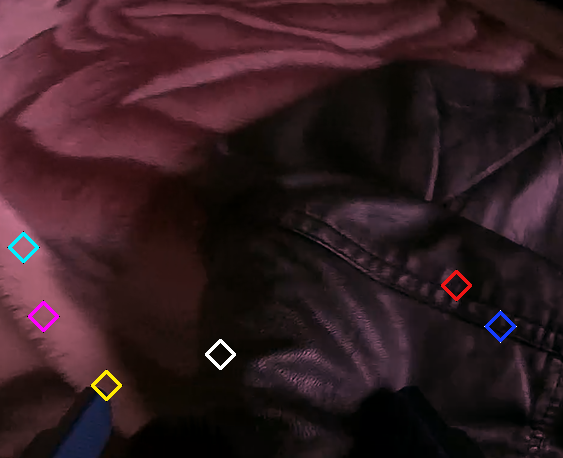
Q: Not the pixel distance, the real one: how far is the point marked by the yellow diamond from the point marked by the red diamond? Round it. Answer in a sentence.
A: The vector from the point marked by the yellow diamond to the point marked by the red diamond has a length of 14 centimeters.
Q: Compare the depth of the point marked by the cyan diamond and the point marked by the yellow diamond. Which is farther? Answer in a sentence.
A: Between the point marked by the cyan diamond and the point marked by the yellow diamond, the greater distance from the camera belongs to the point marked by the cyan diamond.
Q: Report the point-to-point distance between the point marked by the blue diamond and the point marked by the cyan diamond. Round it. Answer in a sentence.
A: The straight-line distance between the point marked by the blue diamond and the point marked by the cyan diamond is 21 centimeters.
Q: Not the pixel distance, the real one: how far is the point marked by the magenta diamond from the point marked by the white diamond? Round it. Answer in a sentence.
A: Measured in 3D, the distance from the point marked by the magenta diamond to the point marked by the white diamond is 8 centimeters.
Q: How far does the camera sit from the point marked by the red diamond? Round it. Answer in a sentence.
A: From the viewpoint of this photo, the point marked by the red diamond is 12 centimeters away.
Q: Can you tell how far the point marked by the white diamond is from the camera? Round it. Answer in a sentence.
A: From the lens, the point marked by the white diamond is about 11 centimeters away.
